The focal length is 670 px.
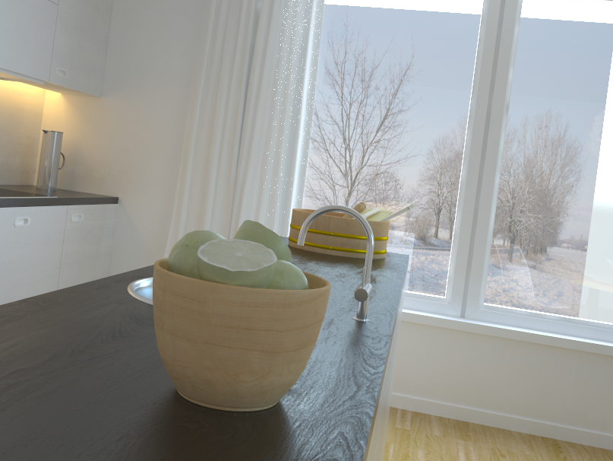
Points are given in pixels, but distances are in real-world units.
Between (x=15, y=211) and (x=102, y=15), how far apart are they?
4.93ft

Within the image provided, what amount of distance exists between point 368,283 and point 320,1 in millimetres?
2868

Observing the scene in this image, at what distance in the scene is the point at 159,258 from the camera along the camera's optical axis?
408cm

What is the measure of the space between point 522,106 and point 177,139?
6.60ft

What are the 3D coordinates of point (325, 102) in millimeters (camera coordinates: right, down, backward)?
(113, -759, -3953)

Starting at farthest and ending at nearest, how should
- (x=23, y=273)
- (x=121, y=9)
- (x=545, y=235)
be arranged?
(x=121, y=9), (x=545, y=235), (x=23, y=273)

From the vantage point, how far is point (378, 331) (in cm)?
125

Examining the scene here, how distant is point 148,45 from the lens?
4025 millimetres

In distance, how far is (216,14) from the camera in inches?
153

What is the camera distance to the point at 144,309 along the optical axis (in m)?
1.16

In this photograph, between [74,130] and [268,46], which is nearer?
[268,46]

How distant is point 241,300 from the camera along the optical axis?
68cm

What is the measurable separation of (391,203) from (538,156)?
848 mm

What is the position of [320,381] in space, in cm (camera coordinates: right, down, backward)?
(2, 19, -89)

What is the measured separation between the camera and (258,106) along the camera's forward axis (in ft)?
12.5

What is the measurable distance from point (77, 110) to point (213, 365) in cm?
378

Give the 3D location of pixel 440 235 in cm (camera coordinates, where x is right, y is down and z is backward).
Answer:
(76, 3, -388)

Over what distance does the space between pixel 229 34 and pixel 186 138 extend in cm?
66

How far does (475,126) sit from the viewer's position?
12.4ft

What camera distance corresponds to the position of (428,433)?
354 cm

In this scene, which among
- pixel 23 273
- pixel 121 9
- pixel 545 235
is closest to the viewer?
pixel 23 273

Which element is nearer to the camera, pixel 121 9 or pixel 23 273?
pixel 23 273

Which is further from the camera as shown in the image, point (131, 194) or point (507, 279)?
point (131, 194)
